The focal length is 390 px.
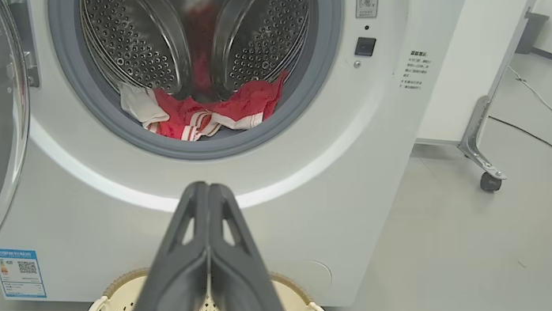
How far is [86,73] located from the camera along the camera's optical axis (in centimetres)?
43.0

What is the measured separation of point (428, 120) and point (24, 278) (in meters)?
1.16

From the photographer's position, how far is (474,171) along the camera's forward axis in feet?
4.41

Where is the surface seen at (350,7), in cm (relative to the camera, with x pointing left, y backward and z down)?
(-8.2, -44.9, -16.4)

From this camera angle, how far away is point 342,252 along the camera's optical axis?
0.62m

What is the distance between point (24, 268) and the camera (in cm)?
53.2

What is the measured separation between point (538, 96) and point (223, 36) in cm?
206.7

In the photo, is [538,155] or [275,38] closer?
[275,38]

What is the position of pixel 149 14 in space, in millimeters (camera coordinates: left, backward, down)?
(233, -695, -261)

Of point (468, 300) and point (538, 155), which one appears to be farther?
point (538, 155)

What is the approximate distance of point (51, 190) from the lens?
0.47 metres

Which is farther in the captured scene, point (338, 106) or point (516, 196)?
point (516, 196)

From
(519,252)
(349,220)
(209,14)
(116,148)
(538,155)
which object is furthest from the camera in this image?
(538,155)

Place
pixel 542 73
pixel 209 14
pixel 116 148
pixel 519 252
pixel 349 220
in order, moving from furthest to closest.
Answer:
pixel 542 73 → pixel 519 252 → pixel 209 14 → pixel 349 220 → pixel 116 148

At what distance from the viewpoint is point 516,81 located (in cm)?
246.6

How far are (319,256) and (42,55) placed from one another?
475mm

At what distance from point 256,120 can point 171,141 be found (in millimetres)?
114

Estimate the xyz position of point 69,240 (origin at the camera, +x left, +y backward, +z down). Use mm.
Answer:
(296, -518, 124)

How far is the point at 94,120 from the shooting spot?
0.46m

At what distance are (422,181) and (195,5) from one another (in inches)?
33.43

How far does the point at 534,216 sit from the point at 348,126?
2.936 feet

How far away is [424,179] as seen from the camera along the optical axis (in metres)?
1.24

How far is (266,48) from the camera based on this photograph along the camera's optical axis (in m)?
0.82
